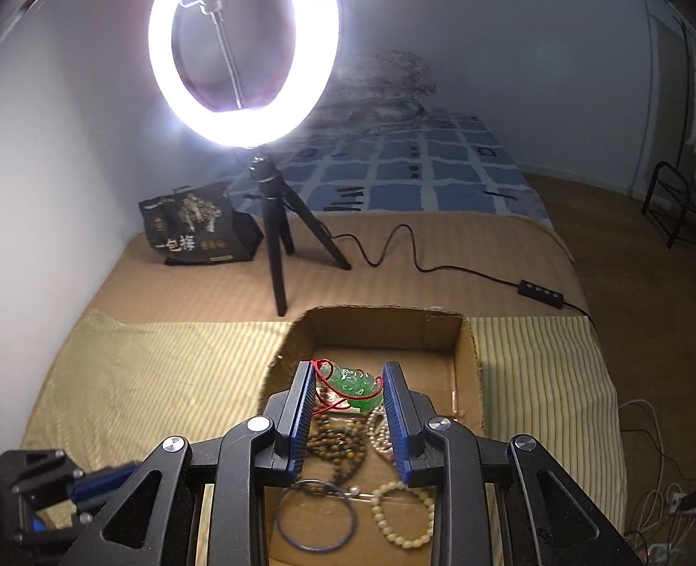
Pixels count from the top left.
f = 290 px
[request] In this picture, how far from the camera is the point at column 451, row 208?
[reply] approximately 0.513 m
[request] Can you tell how far the point at column 270, row 79 is from the camera?
[reply] approximately 0.202 m
[request] Out of the point at column 266, row 70 and the point at column 357, row 246, which is closer in?
[reply] the point at column 266, row 70
[request] I'd like the distance from the camera to the point at column 247, row 220.
[reply] approximately 0.450 m
[request] How far from the point at column 357, row 246 is the point at column 247, row 220?
[reply] approximately 0.188 m
[request] Camera-to-point at column 192, row 276 range?
[reply] approximately 0.471 m
